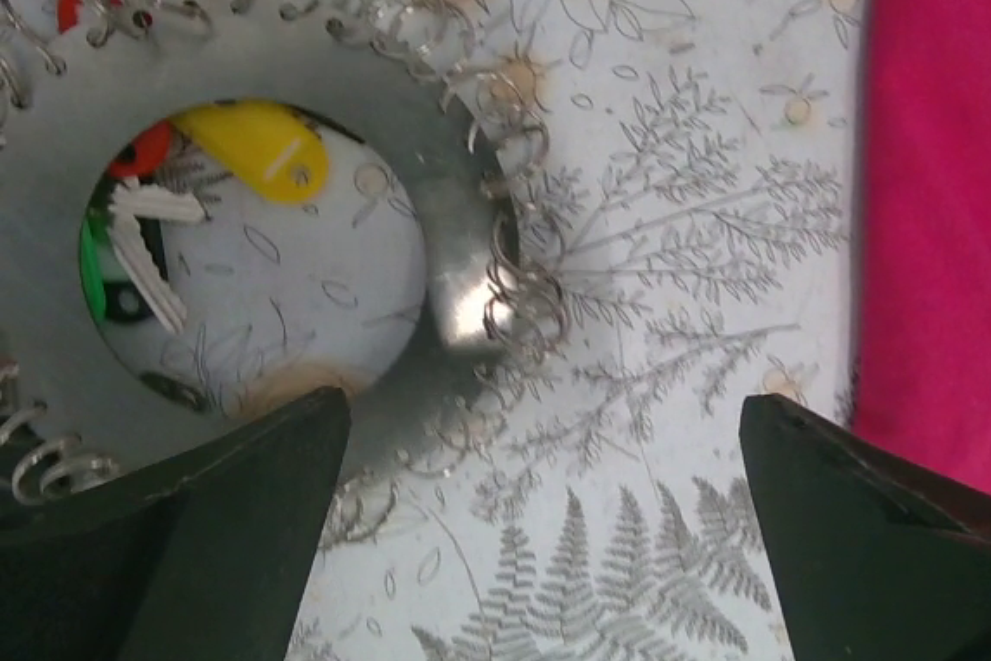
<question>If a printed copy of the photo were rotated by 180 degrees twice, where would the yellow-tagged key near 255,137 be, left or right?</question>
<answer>Left</answer>
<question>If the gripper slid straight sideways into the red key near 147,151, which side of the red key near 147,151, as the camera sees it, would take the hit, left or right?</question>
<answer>Right</answer>
